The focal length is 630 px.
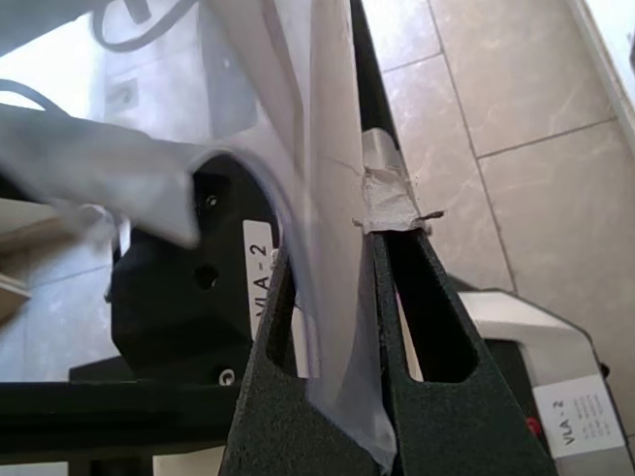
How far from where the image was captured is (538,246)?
133.1cm

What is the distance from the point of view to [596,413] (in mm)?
1138

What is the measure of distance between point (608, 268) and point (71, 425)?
1276 mm

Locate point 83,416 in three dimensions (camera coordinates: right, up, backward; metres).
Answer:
(-0.059, -0.045, -0.157)

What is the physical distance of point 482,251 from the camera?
138.4 cm

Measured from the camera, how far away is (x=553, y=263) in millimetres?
1307

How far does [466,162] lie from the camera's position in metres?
1.463

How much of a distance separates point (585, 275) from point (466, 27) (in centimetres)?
69.1

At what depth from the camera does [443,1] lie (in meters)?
1.631

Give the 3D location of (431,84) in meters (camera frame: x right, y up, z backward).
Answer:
(0.287, 0.387, -1.575)

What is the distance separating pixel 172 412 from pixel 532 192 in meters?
1.307

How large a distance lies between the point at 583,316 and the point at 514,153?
0.386 m

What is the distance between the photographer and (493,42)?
4.982 ft

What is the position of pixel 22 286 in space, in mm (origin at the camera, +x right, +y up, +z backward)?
(-802, -131, -1680)

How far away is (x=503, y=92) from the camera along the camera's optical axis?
1469 millimetres

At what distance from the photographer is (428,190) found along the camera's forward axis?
58.60 inches
